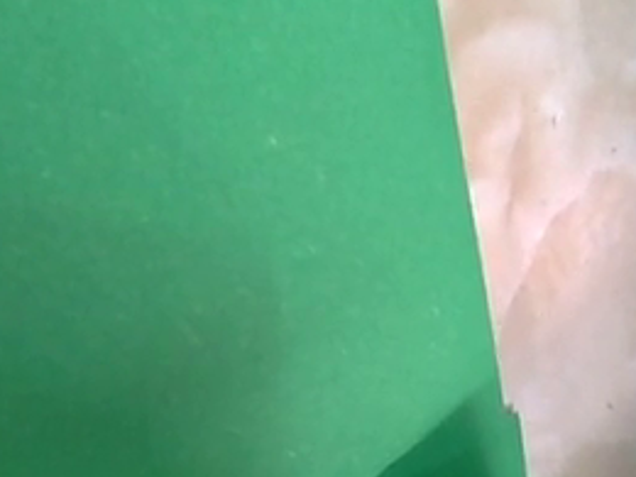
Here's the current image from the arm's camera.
The distance between the camera and the spot at <507, 267> comes out to 4.3 in.
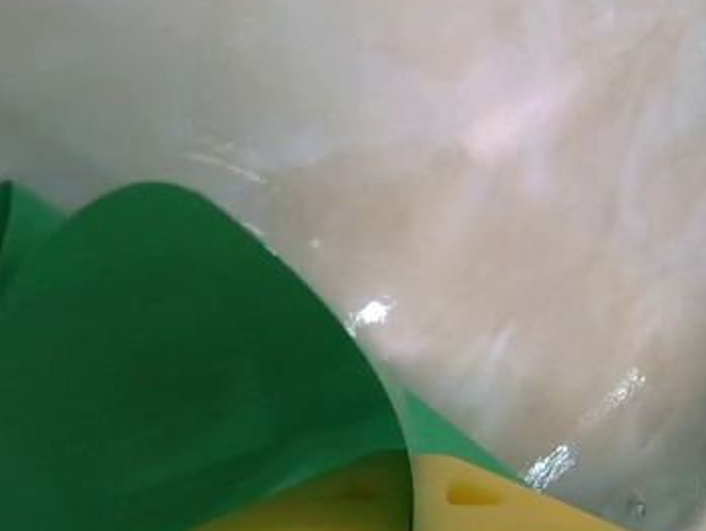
The distance between the camera and the spot at <608, 292> comes out to 5.6 in.
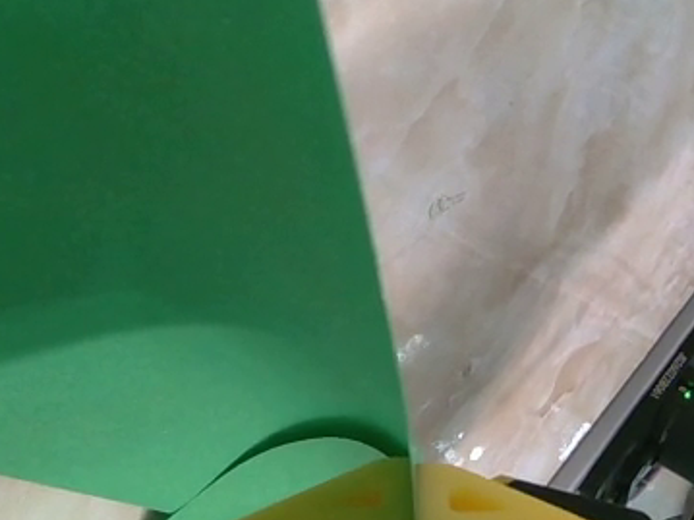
The distance between the camera and the spot at <654, 136> comes out to 10.6 in.
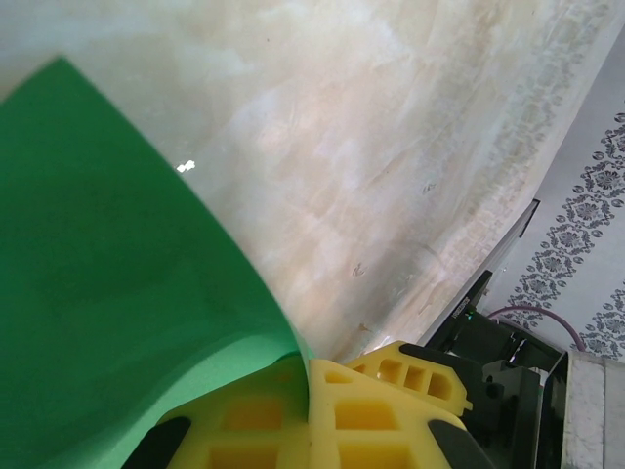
The distance between the camera and the spot at <437, 366> comes out to 6.6 in.
